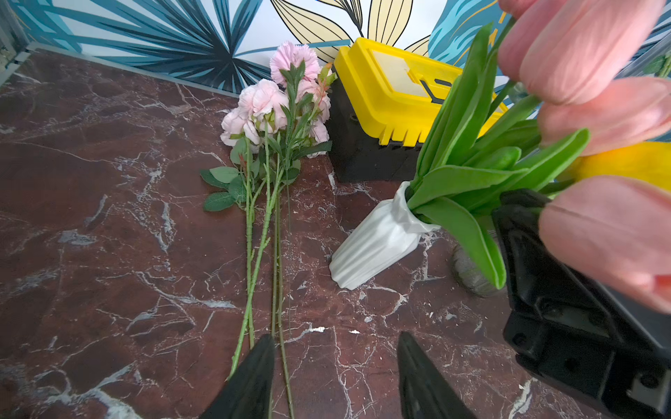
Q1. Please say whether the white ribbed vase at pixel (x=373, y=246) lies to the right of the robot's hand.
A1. yes

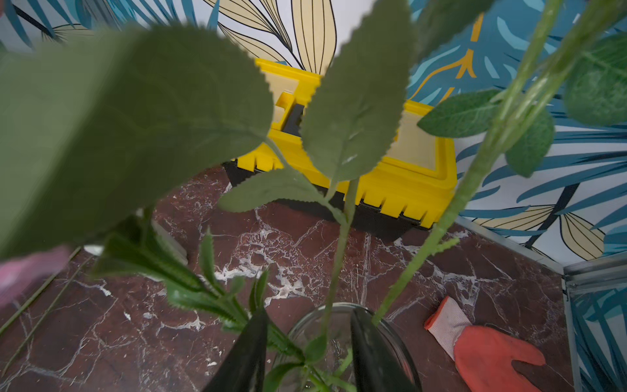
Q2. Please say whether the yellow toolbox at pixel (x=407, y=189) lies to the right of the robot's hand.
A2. yes

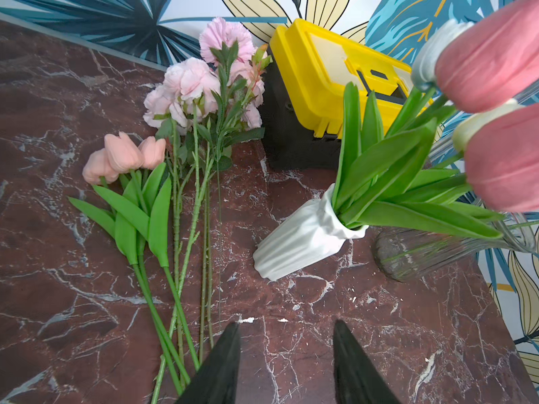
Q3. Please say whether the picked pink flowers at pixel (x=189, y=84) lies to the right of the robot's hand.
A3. no

